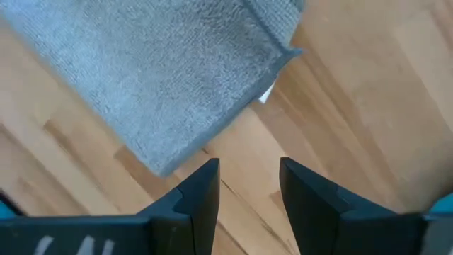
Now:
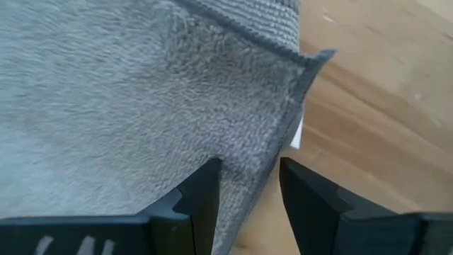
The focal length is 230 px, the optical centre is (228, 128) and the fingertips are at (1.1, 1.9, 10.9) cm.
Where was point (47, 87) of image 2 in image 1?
out of view
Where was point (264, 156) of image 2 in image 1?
[237, 100]
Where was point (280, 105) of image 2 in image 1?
[261, 71]
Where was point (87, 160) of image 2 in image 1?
[122, 53]
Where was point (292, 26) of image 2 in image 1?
[292, 19]
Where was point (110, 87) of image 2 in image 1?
[153, 8]
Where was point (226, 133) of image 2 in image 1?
[220, 74]
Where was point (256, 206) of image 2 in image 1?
[221, 133]
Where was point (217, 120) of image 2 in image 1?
[217, 63]
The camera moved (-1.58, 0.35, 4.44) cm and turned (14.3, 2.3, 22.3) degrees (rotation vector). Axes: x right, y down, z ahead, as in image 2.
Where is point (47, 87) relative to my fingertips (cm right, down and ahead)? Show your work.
In image 1: out of view, so can't triangulate
Depth ≈ 11.4 cm
Right of the camera = (x − centre x) × depth ÷ focal length = (47 − 228) × 11.4 ÷ 230 = -9.0 cm
Down from the camera = (y − centre y) × depth ÷ focal length = (87 − 128) × 11.4 ÷ 230 = -2.0 cm
From the fingertips = (right, down, depth) − fingertips = (-9.0, -2.0, 11.4) − (1.1, 1.9, 10.9) = (-10.1, -3.9, 0.5) cm
Between the fingers? no
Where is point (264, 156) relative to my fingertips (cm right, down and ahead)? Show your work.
In image 1: (237, 100)
Lens distortion: small
Without the rotation = (237, 100) rotated by (-14.3, -2.3, -22.3) degrees = (228, 157)
Disparity in x = 228 − 264 = -36 px
Pixels from centre = 228 − 228 = 0 px
Depth = (focal length × move right − pixels from centre × move ahead) ÷ disparity = (230 × (-1.58) − 0 × 4.44) ÷ (-36) = (-363.4 − 0) ÷ (-36) = -363.4 ÷ (-36) = 10.1 cm
Right of the camera = (x − centre x) × depth ÷ focal length = (264 − 228) × 10.1 ÷ 230 = 1.6 cm
Down from the camera = (y − centre y) × depth ÷ focal length = (156 − 128) × 10.1 ÷ 230 = 1.2 cm
From the fingertips = (right, down, depth) − fingertips = (1.6, 1.2, 10.1) − (1.1, 1.9, 10.9) = (0.5, -0.7, -0.8) cm
Between the fingers? yes
